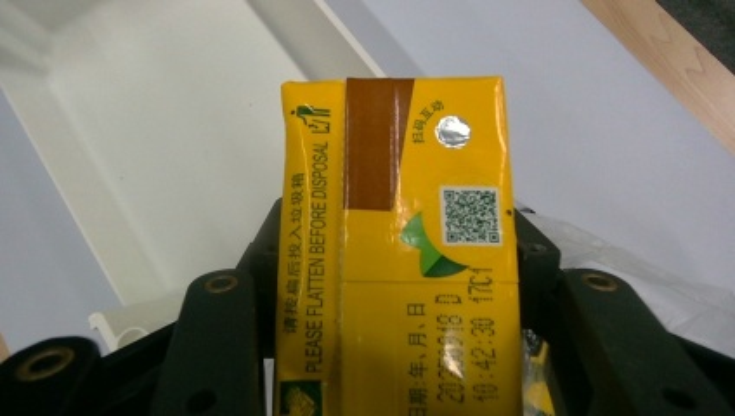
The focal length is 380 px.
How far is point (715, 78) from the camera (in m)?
0.30
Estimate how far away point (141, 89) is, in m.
0.29
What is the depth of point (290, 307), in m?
0.07
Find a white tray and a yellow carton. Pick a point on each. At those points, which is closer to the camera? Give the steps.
White tray: pixel (141, 80), depth: about 29.6 cm
Yellow carton: pixel (399, 335), depth: about 6.9 cm
Compare the depths: 6.9 < 29.6
Closer to the camera: yellow carton
